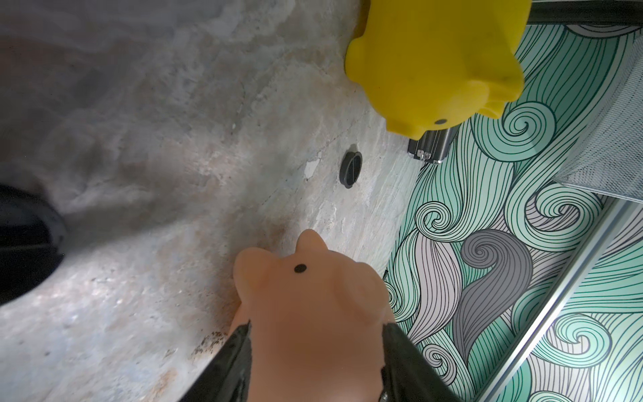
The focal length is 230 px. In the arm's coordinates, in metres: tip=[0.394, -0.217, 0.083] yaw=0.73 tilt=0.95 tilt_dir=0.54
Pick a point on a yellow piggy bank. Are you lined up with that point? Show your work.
Yellow piggy bank: at (432, 62)
Spot straight below the gripper: (214, 251)
Gap right in the picture ≈ 0.126 m
Gap up in the picture ≈ 0.083 m
Picture right, in the arm's axes = (cos(yaw), sin(yaw)) = (cos(0.73), sin(0.73)) = (0.745, 0.667)
Picture up, in the arm's axes = (-sin(yaw), cos(yaw)) = (-0.667, 0.745)
Move = gap right × picture right + gap up × picture up = 0.126 × (0.745, 0.667) + 0.083 × (-0.667, 0.745) = (0.039, 0.146) m
Target = tip + move = (0.394, -0.217) + (0.039, 0.146) = (0.433, -0.071) m
Distance to move = √(0.039² + 0.146²) = 0.151 m
Lined up (within 0.02 m)? 0.151 ≥ 0.02, so no
